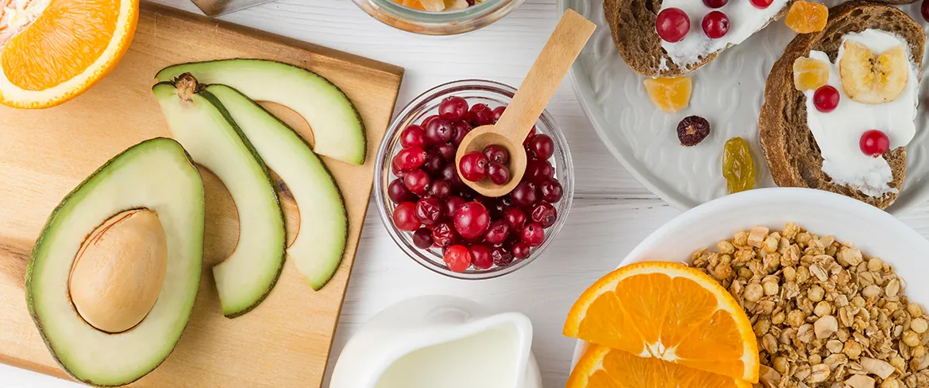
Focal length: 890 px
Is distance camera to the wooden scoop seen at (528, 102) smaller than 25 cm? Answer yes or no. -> no
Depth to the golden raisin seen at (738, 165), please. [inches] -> It's about 15.2 in away.
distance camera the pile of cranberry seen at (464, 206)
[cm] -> It's roughly 34.8 cm from the lens.
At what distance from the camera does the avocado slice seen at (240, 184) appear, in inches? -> Around 15.3 in.
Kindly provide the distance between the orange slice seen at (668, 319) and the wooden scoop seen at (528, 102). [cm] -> Roughly 9.9 cm.
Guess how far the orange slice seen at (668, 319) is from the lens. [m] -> I'd estimate 0.340 m.
